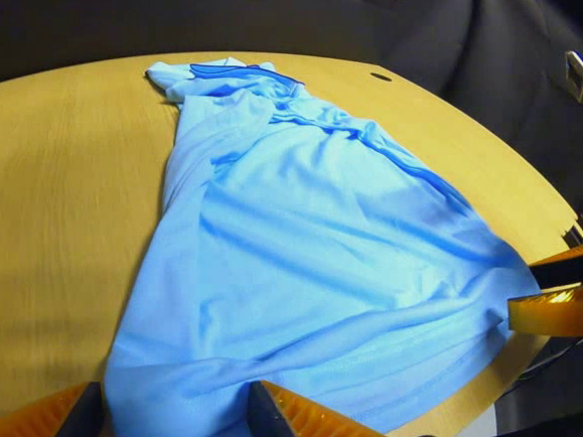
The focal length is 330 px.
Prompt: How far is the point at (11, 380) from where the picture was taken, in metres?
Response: 0.092 metres from the camera.

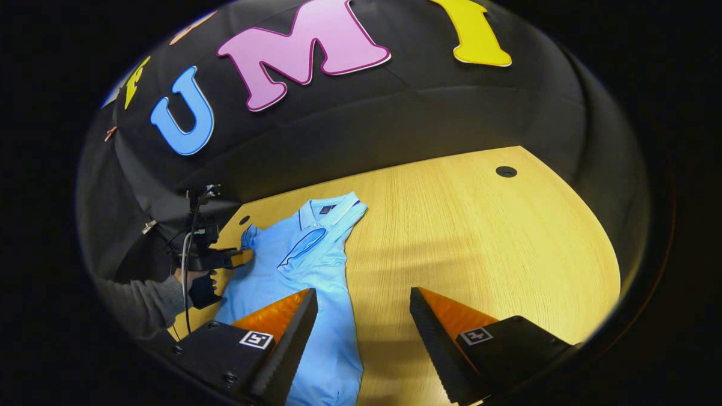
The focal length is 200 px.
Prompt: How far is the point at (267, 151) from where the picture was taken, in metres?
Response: 0.486 metres from the camera.

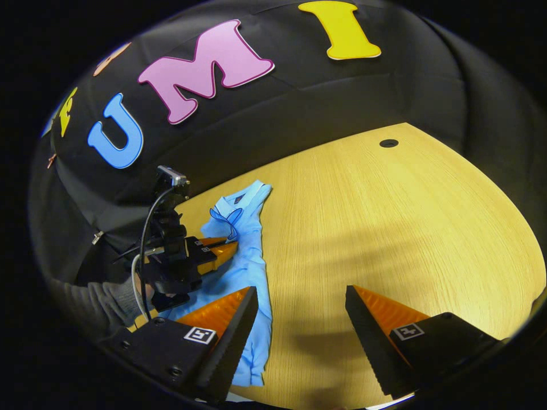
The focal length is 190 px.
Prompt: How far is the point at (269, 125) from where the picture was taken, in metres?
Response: 0.497 metres from the camera.

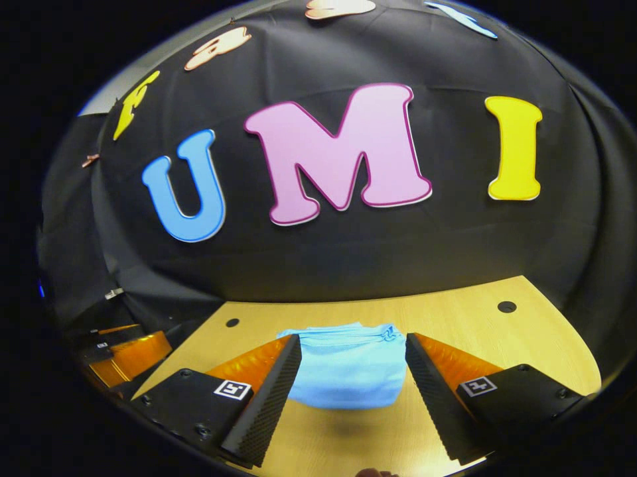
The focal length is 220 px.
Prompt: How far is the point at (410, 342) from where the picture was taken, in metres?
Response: 0.118 metres from the camera.

